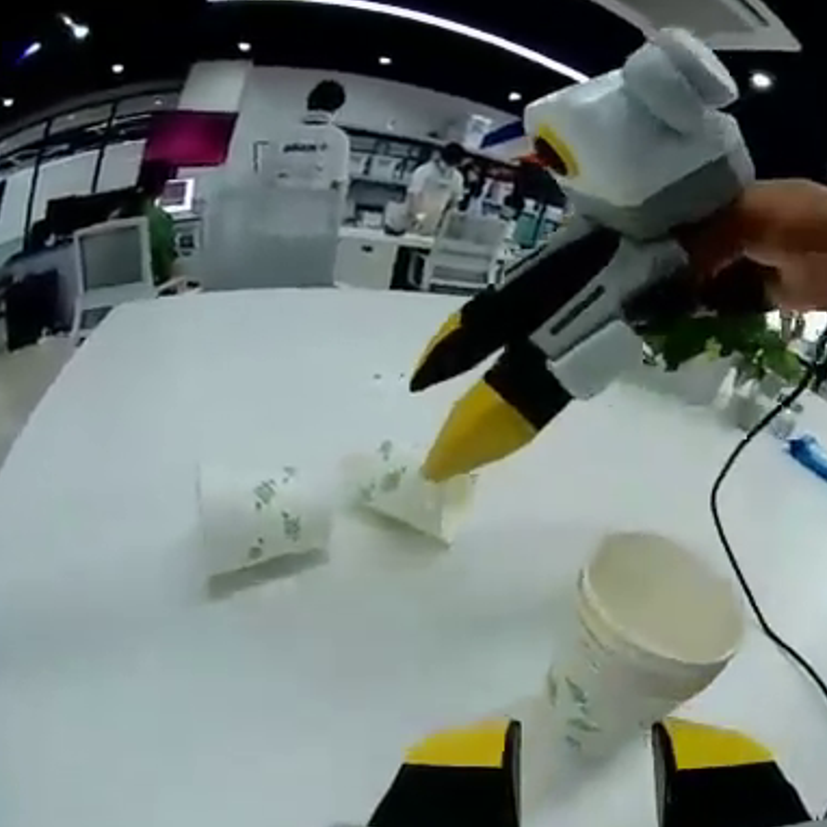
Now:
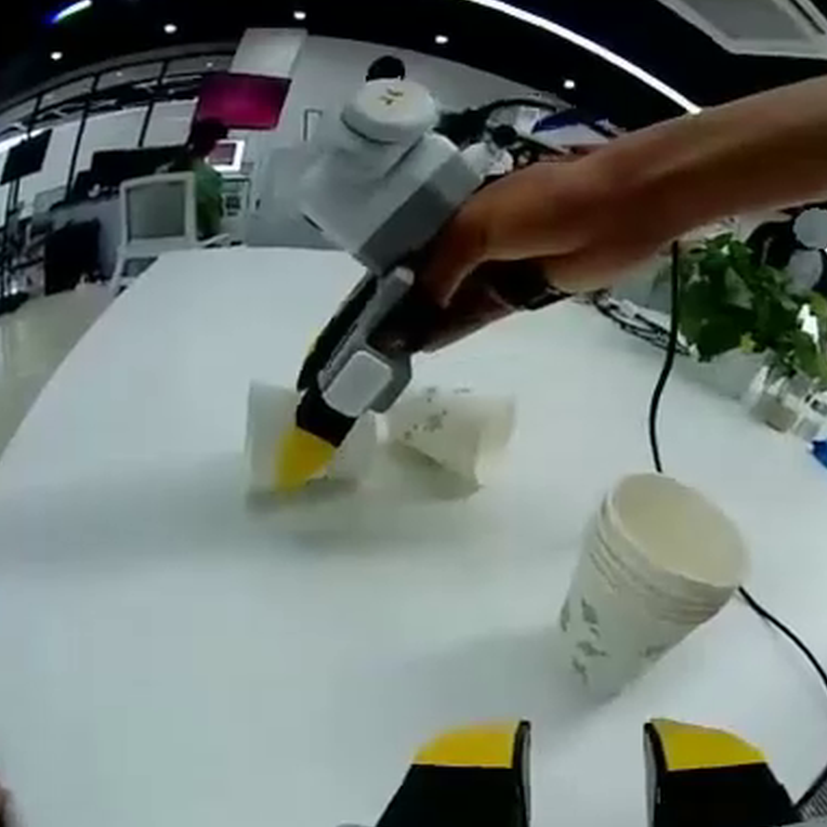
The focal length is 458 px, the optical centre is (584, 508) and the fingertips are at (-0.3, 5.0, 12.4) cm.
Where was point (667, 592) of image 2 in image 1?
[659, 671]
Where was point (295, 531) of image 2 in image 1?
[262, 607]
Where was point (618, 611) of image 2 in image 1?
[607, 690]
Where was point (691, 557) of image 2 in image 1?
[682, 634]
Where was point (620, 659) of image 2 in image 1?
[612, 731]
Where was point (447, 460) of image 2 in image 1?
[410, 518]
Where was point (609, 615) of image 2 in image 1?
[598, 694]
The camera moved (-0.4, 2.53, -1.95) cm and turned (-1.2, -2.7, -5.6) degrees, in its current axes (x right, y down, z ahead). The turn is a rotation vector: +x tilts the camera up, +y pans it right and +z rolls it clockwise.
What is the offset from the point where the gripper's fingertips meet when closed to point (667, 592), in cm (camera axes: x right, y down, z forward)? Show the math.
In image 1: (659, 671)
Lens distortion: too large to triangulate
Depth ≈ 17.9 cm
Right of the camera = (x − centre x) × depth / focal length = (667 − 584) × 17.9 / 458 = 3.2 cm
Down from the camera = (y − centre y) × depth / focal length = (592 − 508) × 17.9 / 458 = 3.3 cm
From the fingertips = (right, down, depth) − fingertips = (3.2, 3.3, 17.9) − (-0.3, 5.0, 12.4) = (3.5, -1.7, 5.5) cm
Is that point where the fingertips would close? no
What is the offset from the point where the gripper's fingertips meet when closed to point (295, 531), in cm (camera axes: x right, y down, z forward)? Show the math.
In image 1: (262, 607)
Lens distortion: too large to triangulate
Depth ≈ 24.1 cm
Right of the camera ≈ -17.8 cm
Down from the camera ≈ 1.4 cm
From the fingertips = (right, down, depth) − fingertips = (-17.8, 1.4, 24.1) − (-0.3, 5.0, 12.4) = (-17.5, -3.6, 11.7) cm
Is that point where the fingertips would close? no
